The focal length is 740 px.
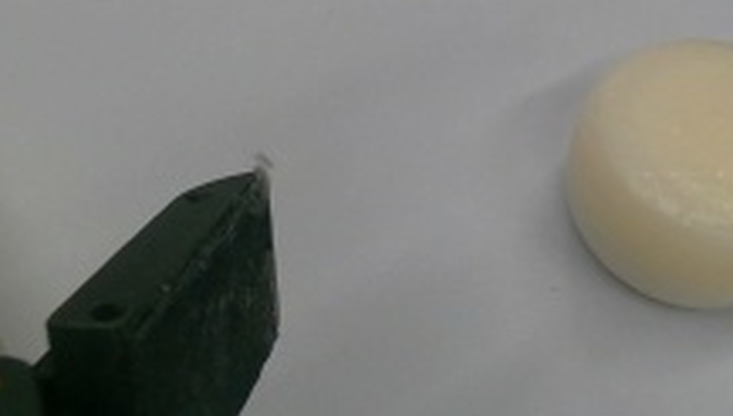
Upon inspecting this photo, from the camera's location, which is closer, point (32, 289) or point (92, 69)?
point (32, 289)

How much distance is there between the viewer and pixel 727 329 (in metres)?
0.172

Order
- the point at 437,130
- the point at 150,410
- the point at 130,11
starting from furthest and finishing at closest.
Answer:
the point at 130,11
the point at 437,130
the point at 150,410

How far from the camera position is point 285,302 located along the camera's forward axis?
0.601ft

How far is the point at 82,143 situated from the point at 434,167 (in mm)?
96

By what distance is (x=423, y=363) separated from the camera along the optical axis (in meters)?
0.173

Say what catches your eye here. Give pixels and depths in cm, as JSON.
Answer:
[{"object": "soap", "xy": [704, 170], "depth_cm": 15.5}]

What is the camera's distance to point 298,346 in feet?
0.581

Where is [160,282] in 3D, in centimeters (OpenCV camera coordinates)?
(-2.0, 0.7, 7.5)

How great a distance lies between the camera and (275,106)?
21.6cm

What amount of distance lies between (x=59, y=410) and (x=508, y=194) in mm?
143

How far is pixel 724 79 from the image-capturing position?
0.167 m

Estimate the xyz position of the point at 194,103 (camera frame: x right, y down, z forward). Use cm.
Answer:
(-4.9, -3.0, 21.8)

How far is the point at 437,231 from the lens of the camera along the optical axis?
19.1 cm

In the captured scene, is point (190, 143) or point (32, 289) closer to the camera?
point (32, 289)

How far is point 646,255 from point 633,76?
4.5cm

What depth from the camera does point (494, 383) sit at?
0.169 m
